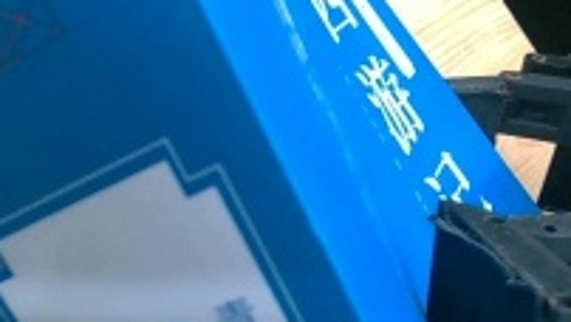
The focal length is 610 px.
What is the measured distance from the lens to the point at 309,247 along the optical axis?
0.201 ft

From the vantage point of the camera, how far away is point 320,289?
0.205 ft

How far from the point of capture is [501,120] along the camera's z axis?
0.214m

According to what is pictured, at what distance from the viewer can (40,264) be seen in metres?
0.054

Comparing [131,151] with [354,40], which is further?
[354,40]

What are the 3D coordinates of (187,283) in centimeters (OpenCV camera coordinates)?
(-1.0, 1.3, 6.2)

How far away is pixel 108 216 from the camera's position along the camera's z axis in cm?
5.2

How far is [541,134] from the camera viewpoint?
21.5 cm

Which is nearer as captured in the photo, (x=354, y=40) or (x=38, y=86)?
(x=38, y=86)

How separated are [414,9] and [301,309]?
1.008 ft

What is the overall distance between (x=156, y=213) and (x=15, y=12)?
0.070 ft

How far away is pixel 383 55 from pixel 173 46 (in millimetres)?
133

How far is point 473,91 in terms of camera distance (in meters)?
0.210

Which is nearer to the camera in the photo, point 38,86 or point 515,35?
point 38,86

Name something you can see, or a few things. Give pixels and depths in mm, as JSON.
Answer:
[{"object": "book", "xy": [125, 162], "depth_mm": 50}]

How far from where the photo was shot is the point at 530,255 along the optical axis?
8.4 centimetres

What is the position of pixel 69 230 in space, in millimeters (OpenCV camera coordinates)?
(-19, 6, 52)
